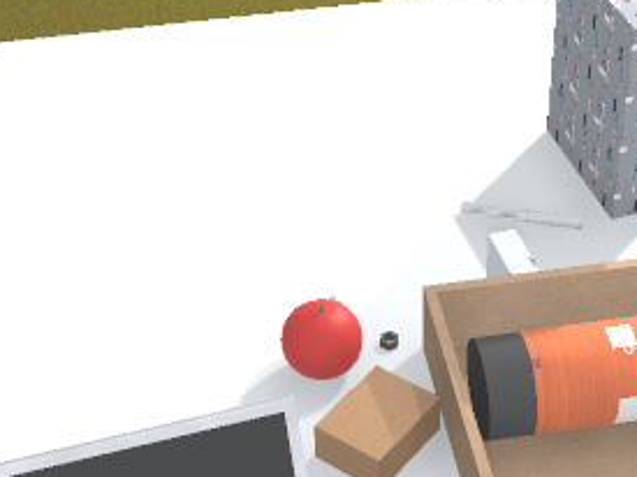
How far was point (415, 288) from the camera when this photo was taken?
146.5 cm

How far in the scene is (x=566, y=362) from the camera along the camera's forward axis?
1260 millimetres

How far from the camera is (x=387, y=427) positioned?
1275 mm

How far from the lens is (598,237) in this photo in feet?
4.96

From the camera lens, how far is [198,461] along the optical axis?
1102 millimetres

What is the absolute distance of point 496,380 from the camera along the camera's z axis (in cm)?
125.3

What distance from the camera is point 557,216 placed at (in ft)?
4.98

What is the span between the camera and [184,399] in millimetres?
1364
